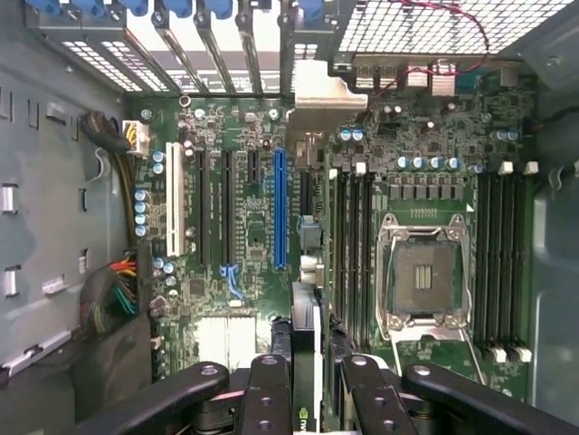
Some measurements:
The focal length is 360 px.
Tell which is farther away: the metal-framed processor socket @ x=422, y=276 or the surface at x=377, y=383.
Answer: The metal-framed processor socket @ x=422, y=276
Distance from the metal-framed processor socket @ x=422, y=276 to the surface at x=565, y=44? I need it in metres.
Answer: 0.177 metres
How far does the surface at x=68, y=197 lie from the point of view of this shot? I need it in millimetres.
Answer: 207 millimetres
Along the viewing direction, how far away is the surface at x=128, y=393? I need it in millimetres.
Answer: 227 millimetres
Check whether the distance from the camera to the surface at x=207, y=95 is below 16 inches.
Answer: Yes
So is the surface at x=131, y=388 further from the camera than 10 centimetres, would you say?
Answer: Yes
